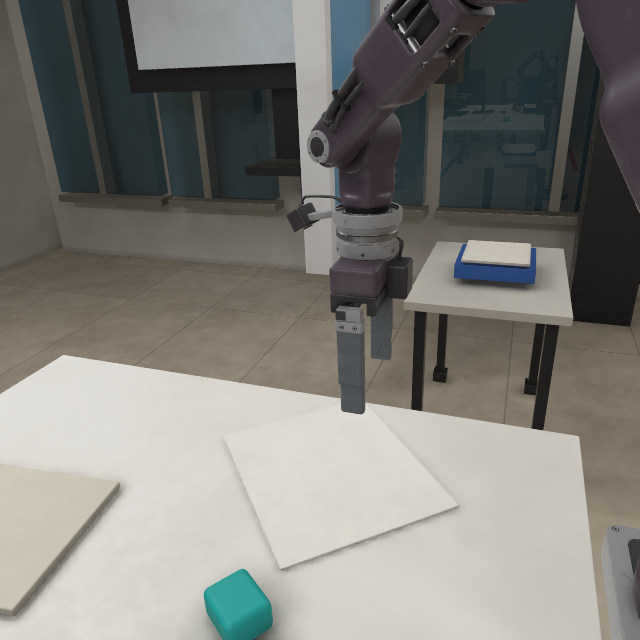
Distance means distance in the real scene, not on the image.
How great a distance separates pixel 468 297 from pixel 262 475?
1151 millimetres

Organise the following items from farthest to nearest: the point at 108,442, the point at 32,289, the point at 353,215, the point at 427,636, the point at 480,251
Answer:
1. the point at 32,289
2. the point at 480,251
3. the point at 108,442
4. the point at 427,636
5. the point at 353,215

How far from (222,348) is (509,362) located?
4.824 feet

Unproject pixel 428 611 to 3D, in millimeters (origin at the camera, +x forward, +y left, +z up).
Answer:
(617, -121, -324)

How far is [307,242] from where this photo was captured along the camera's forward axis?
7.550 feet

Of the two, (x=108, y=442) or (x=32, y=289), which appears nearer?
(x=108, y=442)

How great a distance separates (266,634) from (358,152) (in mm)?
509

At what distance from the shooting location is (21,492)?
0.804 meters

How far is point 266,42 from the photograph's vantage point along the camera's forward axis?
9.904 feet

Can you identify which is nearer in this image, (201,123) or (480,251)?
(480,251)

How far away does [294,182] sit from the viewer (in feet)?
12.533

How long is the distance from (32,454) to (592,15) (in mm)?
945

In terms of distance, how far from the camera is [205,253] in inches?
169.27

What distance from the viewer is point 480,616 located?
23.98 inches

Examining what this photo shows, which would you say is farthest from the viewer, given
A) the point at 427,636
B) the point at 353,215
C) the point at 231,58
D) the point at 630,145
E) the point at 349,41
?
the point at 231,58

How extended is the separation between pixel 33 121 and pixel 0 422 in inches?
162.68

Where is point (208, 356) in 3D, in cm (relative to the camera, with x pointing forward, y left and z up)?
(288.7, 58.0, -19.0)

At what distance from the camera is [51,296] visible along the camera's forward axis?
3782 millimetres

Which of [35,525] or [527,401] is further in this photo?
[527,401]

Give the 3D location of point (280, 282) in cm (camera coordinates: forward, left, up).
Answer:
(386.5, 27.5, 26.1)

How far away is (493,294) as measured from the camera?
5.911 feet

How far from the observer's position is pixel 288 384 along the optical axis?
2.598 metres

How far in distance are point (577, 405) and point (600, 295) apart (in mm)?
928
